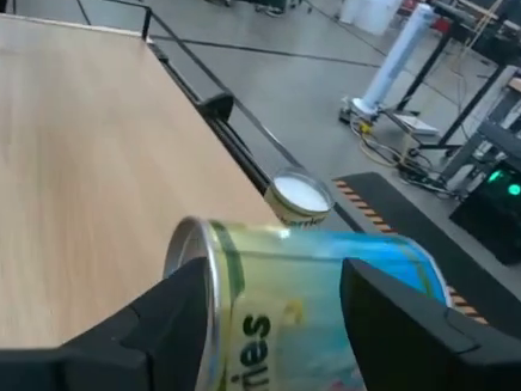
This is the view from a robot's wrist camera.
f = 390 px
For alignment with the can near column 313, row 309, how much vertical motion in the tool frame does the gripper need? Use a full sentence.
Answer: The up/down move of the end effector in its own frame that lines it up with the can near column 313, row 309 is 14 mm down.
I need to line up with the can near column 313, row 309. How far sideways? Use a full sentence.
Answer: Compared with the fingertips, the can near column 313, row 309 sits off to the side by 11 mm to the right.
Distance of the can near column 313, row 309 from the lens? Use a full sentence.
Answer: Measured from the camera, the can near column 313, row 309 is 119 mm away.
